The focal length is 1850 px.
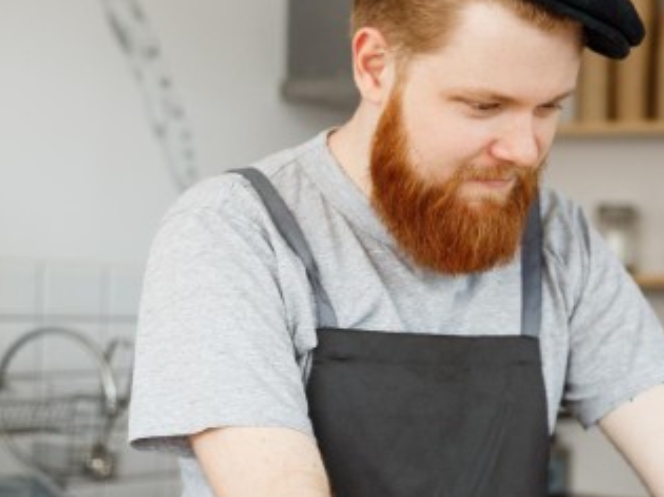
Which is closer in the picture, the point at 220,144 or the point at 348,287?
the point at 348,287

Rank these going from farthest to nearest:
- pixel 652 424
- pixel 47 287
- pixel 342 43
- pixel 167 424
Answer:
pixel 342 43, pixel 47 287, pixel 652 424, pixel 167 424

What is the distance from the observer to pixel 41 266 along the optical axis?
3623 millimetres

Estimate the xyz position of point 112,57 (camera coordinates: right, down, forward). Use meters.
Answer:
(-0.45, -0.39, 3.84)

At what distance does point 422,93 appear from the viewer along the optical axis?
182 centimetres

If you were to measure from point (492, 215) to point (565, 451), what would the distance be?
2838 mm

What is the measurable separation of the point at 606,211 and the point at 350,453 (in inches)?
119

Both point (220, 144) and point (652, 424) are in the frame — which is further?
point (220, 144)

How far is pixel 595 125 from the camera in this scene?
4770 millimetres

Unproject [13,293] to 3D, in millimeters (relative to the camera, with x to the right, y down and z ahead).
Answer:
(-608, 87, 3550)

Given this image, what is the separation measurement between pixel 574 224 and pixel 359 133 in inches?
11.3

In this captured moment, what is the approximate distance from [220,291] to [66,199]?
201cm

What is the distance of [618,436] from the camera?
2.04 metres

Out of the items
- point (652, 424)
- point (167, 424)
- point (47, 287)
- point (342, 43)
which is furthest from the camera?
point (342, 43)

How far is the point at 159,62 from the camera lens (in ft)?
13.1

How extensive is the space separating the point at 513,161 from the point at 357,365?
0.89ft

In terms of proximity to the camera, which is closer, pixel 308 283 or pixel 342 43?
pixel 308 283

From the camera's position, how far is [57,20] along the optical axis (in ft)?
12.1

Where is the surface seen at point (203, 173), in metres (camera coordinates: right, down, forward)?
(-0.29, -0.17, 4.13)

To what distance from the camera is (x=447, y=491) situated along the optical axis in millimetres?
1944

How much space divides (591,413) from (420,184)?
371 millimetres

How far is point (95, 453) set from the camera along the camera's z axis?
10.6 feet

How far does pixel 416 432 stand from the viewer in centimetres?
193
